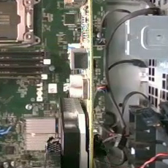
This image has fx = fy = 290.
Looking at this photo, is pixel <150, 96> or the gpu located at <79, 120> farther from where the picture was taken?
pixel <150, 96>
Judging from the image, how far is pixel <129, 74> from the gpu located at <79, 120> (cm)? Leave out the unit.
29.7
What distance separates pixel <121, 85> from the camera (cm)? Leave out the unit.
42.5
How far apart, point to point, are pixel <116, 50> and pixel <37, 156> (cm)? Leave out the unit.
18.7
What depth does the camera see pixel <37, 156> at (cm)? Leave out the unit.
40.9
